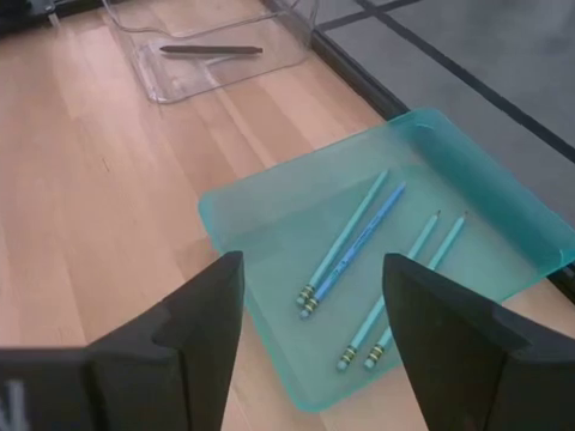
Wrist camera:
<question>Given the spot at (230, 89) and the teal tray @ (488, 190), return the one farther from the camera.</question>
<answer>the spot at (230, 89)</answer>
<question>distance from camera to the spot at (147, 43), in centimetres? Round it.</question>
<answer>55 cm</answer>
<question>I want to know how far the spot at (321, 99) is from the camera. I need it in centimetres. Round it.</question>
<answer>49 cm</answer>
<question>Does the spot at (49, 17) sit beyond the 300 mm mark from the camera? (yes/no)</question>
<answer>yes</answer>
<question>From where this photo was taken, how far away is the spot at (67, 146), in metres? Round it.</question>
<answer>0.44 m</answer>
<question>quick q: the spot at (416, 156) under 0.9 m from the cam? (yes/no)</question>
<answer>yes</answer>
